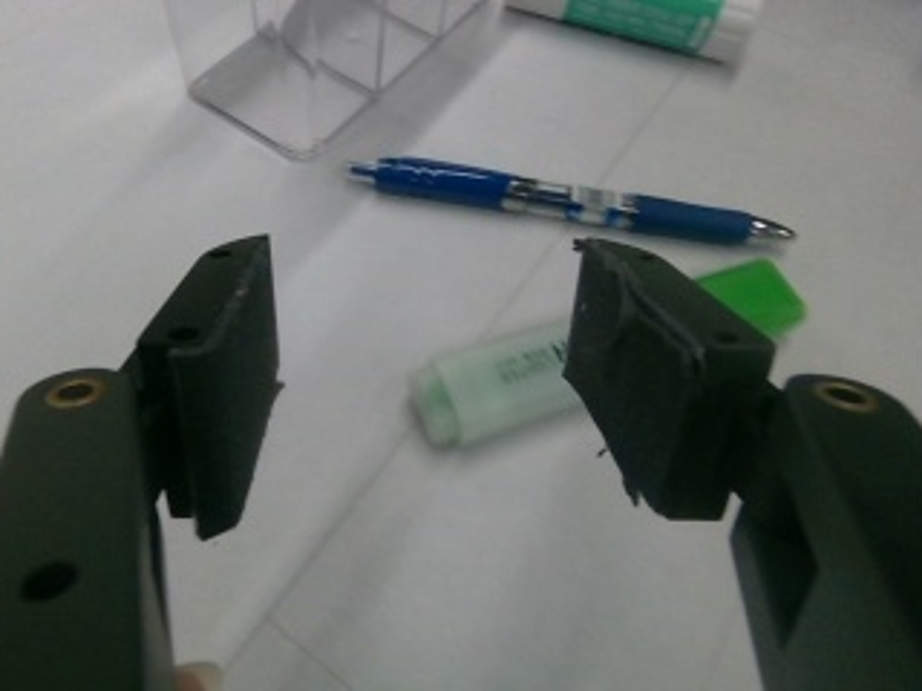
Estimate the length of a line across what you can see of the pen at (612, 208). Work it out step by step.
Real size ~ 14.9 cm
Edges: (349, 167), (793, 237)
Apparent size = sqrt((793 - 349)**2 + (237 - 167)**2) = 449 px
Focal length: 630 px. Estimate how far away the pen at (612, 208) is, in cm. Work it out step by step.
Depth = focal length * real size / apparent size = 630 * 14.9 / 449 = 20.9 cm
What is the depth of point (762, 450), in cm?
7.9
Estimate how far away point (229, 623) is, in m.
0.147
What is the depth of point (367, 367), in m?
0.181
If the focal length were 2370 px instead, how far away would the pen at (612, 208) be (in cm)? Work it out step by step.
Depth = focal length * real size / apparent size = 2370 * 14.9 / 449 = 78.6 cm
